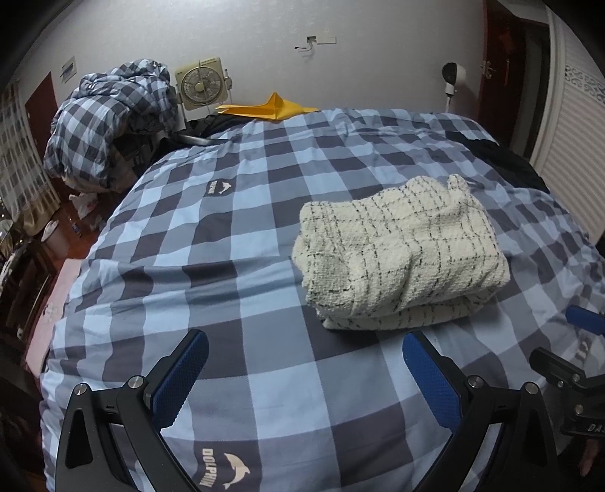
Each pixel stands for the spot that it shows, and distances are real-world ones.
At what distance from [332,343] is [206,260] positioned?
23.7 cm

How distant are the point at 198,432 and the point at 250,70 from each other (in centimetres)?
209.3

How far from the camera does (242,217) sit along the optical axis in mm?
418

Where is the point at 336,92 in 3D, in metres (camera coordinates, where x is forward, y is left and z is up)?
(1.586, -0.252, 1.448)

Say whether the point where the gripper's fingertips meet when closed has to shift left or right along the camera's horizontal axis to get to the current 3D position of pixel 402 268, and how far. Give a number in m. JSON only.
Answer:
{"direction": "right", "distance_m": 0.086}

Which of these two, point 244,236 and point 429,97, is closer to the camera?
point 244,236

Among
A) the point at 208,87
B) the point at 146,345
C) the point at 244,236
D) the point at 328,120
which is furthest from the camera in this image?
the point at 208,87

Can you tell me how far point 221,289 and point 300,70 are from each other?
1.950 metres

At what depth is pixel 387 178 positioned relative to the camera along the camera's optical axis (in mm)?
486

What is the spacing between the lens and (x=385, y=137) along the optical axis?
65.9 cm

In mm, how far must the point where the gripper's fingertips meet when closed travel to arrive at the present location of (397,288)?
108

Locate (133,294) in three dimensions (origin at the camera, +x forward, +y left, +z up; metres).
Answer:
(0.315, 0.296, -0.055)

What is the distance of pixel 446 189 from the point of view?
26.9 centimetres

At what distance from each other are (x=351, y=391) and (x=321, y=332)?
8.0 cm

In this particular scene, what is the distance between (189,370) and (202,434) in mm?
191

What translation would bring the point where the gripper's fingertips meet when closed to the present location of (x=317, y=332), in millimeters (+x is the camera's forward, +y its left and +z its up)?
(138, -13, -49)

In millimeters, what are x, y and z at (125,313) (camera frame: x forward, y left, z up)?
(281, 289, -82)

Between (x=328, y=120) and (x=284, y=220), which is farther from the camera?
(x=328, y=120)

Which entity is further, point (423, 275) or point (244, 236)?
point (244, 236)

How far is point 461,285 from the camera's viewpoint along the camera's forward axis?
0.199 m

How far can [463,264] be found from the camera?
0.640 ft

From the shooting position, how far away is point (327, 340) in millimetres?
260

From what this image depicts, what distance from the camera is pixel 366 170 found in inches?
19.99

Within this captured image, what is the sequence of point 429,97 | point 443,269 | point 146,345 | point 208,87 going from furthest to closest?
point 429,97 > point 208,87 > point 146,345 > point 443,269

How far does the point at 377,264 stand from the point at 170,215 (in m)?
0.462

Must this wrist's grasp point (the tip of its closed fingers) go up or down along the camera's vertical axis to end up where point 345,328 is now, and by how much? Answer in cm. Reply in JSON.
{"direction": "down", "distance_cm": 4.2}

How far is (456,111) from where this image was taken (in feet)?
5.171
